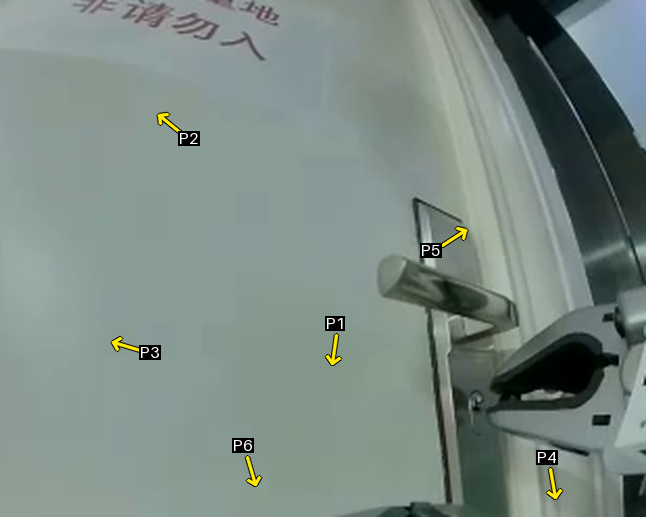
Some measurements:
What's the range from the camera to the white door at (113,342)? 146mm
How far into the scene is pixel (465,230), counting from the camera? 314mm
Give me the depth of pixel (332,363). 188mm
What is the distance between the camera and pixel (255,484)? 136mm
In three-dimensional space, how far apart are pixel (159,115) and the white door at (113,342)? 153mm
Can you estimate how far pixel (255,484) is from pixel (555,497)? 261mm
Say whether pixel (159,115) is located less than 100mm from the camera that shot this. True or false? false
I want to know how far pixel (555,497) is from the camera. 172mm
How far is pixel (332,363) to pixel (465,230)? 214mm
